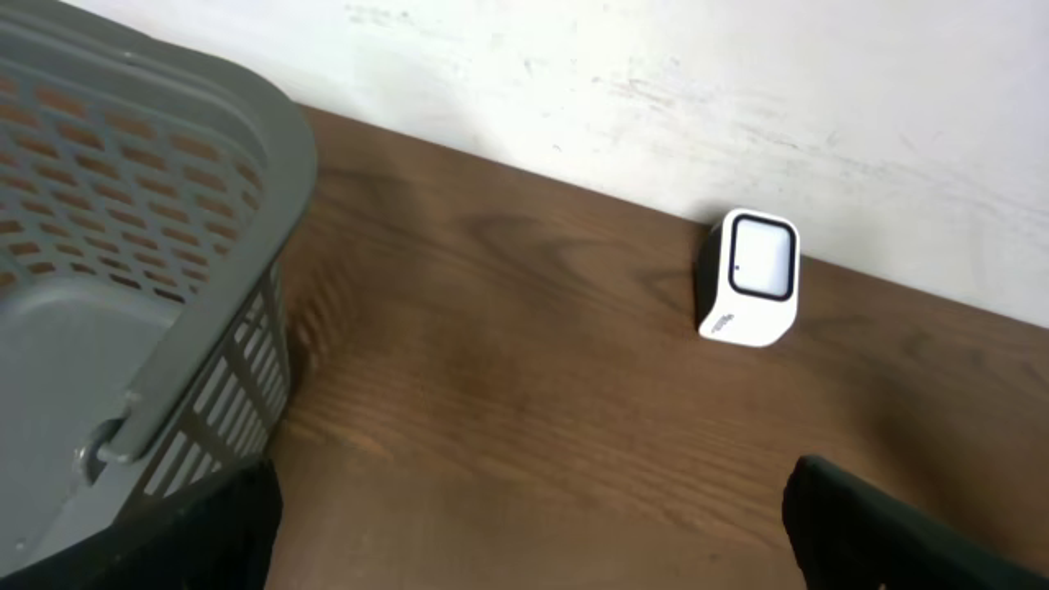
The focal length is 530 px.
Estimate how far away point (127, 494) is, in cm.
20.2
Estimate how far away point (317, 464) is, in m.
0.43
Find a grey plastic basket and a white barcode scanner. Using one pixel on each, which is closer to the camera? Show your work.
Grey plastic basket: pixel (158, 158), depth ≈ 33.4 cm
White barcode scanner: pixel (748, 261), depth ≈ 53.5 cm
Depths: 33.4 < 53.5
Answer: grey plastic basket
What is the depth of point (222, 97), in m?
0.27
